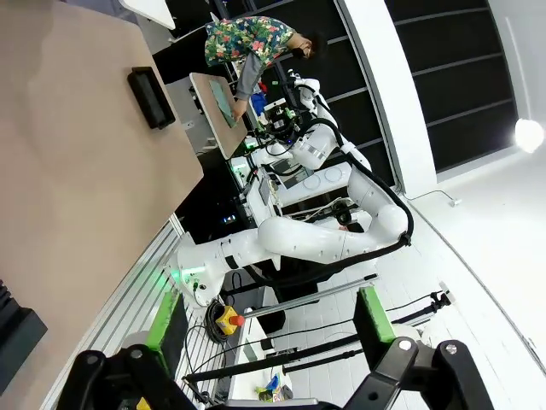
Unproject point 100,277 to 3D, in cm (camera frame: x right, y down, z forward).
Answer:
(-27.2, 10.6, 42.9)

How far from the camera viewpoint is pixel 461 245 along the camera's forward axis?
3.205 meters

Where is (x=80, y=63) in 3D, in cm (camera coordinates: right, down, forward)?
(-40.6, -30.9, 51.3)

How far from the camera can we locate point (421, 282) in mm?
3048

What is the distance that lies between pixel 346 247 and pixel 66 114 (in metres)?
0.743

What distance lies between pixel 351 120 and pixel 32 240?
4.706m

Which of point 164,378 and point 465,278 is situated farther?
point 465,278

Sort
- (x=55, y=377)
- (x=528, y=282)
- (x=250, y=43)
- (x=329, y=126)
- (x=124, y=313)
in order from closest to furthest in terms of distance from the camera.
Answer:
(x=55, y=377) < (x=124, y=313) < (x=329, y=126) < (x=250, y=43) < (x=528, y=282)

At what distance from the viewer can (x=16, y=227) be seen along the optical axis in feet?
0.975

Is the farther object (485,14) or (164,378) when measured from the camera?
(485,14)

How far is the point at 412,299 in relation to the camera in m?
2.892

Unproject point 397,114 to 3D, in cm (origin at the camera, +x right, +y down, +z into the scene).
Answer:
(185.4, -142.2, 418.9)

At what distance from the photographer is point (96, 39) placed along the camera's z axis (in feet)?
1.932

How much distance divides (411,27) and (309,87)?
3.363 metres

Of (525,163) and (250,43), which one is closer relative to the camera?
(250,43)

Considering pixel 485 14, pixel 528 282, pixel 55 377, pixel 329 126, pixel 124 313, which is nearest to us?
pixel 55 377

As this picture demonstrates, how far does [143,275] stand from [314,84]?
1.740 m

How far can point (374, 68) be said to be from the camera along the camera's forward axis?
3.947 m

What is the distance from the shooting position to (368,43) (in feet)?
12.494

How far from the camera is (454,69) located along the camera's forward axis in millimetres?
4091

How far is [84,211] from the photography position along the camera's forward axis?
17.35 inches

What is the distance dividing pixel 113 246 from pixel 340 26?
182.51 inches

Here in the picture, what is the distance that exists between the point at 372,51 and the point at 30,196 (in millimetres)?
4528
